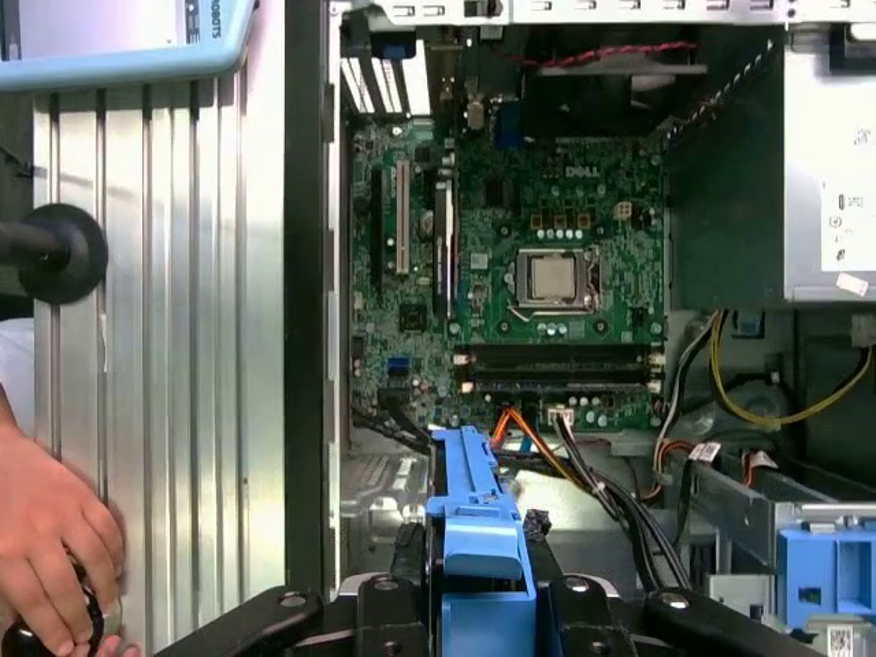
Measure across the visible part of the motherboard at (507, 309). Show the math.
Actual size ≈ 20.2 cm
Opposite edges: (507, 140), (507, 403)
Apparent size = 403 − 140 = 263 px
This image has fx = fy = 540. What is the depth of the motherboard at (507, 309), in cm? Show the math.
Depth = focal length × actual size ÷ apparent size = 540 × 20.2 ÷ 263 = 41.5 cm
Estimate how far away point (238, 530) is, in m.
0.45
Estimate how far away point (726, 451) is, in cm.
41.5
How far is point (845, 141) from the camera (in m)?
0.28
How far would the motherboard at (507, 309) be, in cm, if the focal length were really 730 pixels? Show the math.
Depth = focal length × actual size ÷ apparent size = 730 × 20.2 ÷ 263 = 56.1 cm
